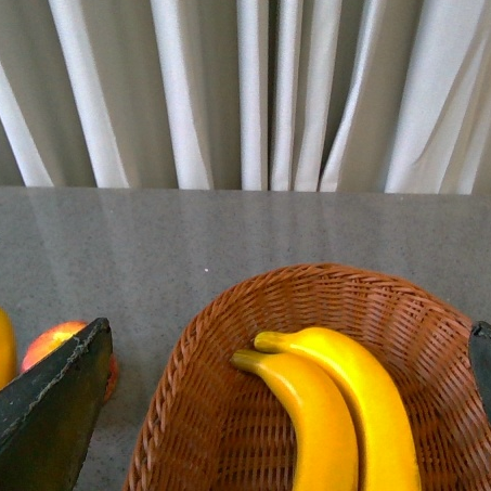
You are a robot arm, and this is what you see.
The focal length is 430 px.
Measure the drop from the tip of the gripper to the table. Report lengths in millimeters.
233 mm
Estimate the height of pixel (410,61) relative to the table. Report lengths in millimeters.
190 mm
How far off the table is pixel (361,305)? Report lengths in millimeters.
44 mm
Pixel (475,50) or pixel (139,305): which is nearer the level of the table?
Pixel (139,305)
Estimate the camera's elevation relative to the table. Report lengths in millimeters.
307 mm
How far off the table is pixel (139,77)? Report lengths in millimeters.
162 mm
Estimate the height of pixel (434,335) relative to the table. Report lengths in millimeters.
49 mm
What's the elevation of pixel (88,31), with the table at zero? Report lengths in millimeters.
229 mm
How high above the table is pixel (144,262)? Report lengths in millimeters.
0 mm
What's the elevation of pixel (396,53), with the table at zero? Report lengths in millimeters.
198 mm
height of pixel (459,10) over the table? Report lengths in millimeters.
252 mm
